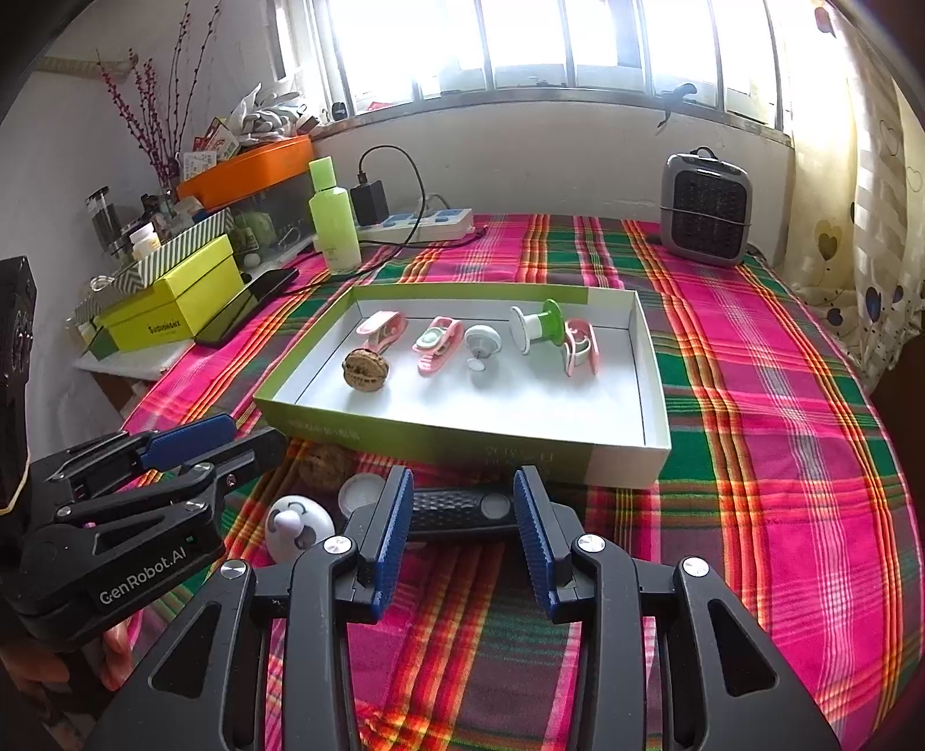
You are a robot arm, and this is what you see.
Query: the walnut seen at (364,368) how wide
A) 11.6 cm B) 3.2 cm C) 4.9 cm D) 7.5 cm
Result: B
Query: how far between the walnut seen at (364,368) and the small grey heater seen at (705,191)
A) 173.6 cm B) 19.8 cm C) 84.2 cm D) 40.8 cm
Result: D
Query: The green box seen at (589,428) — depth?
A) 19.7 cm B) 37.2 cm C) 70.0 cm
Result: A
